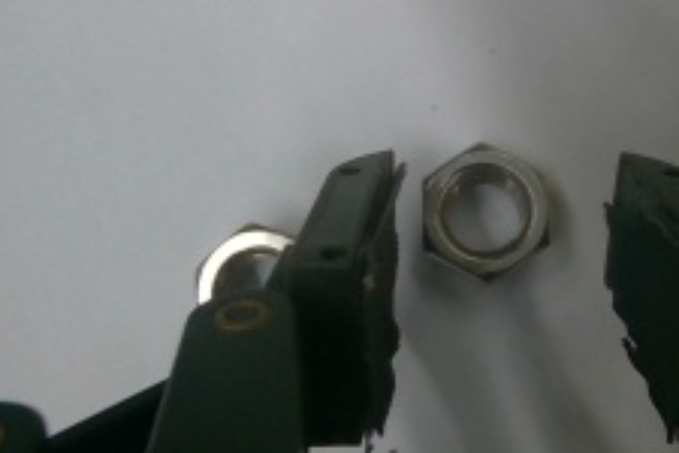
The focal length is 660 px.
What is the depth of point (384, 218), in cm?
8.5
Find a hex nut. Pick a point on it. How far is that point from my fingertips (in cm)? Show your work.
Where the fingertips would meet: pixel (490, 222), depth ≈ 11.2 cm
Hex nut: pixel (481, 164), depth ≈ 11.1 cm
Forward = object depth − fingertip depth = 11.1 − 11.2 = -0.1 cm
Right of the fingertips ≈ -0.2 cm
Down from the fingertips ≈ -1.0 cm
Total distance = √(forward² + right² + down²) = √((-0.1)² + (-0.2)² + (-1.0)²) = 1.0 cm
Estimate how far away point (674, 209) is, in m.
0.081
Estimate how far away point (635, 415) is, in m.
0.111
